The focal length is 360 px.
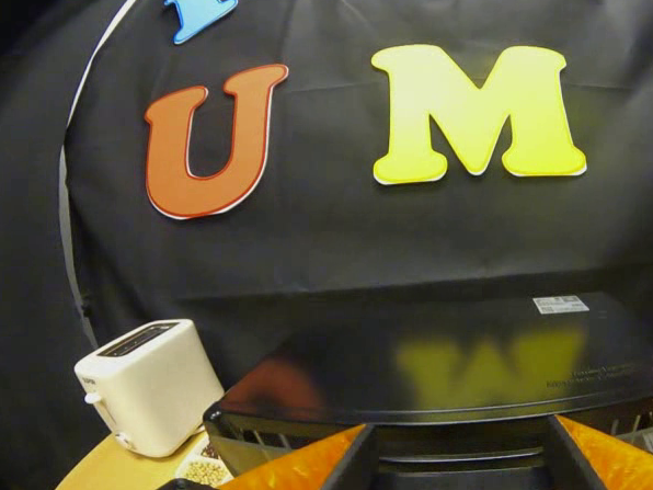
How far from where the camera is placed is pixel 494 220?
43.5 centimetres

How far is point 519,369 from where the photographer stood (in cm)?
15.5

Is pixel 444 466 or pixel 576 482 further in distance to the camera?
pixel 444 466

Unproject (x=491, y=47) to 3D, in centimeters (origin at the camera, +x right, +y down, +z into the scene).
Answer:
(21.8, -37.1, 43.6)

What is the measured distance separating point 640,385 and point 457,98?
48.0cm

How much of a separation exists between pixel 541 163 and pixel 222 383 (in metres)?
0.646

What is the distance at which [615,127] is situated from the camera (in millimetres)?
374

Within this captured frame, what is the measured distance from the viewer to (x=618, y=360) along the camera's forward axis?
0.131 m

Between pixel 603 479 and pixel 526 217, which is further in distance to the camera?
pixel 526 217

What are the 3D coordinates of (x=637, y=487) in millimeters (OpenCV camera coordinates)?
(78, 79, 45)

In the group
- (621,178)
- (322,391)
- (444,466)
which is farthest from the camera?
(621,178)

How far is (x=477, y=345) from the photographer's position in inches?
7.79

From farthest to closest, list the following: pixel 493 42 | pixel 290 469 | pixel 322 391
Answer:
pixel 493 42
pixel 322 391
pixel 290 469

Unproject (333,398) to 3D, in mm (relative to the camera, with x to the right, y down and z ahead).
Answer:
(-2, 91, 173)

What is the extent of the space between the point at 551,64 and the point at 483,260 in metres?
0.384

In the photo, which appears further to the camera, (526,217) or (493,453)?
(526,217)

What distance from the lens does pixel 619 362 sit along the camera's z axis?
0.129m

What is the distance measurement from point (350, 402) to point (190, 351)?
15.33 inches

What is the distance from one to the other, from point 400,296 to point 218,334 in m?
0.313

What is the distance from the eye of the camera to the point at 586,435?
8.4cm

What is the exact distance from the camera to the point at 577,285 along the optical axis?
0.397 metres

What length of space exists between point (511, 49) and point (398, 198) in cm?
33.8

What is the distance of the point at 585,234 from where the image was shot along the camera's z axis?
15.49 inches
